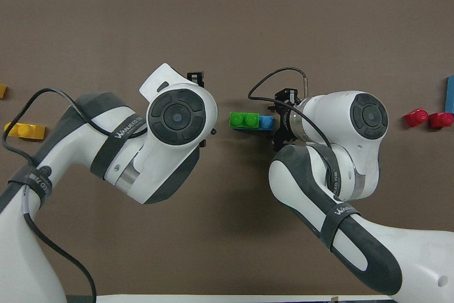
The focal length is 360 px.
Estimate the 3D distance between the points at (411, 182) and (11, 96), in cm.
95.9
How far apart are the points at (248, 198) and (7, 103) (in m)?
0.610
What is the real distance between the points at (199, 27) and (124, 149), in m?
0.493
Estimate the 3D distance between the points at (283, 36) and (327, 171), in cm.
44.6
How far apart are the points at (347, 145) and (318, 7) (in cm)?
44.6
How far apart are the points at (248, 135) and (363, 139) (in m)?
0.367
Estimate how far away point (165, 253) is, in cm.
81.9
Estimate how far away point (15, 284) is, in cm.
33.8
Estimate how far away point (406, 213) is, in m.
0.837
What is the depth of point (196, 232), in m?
0.826
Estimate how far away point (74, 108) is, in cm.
45.6
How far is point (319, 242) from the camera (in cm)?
82.0
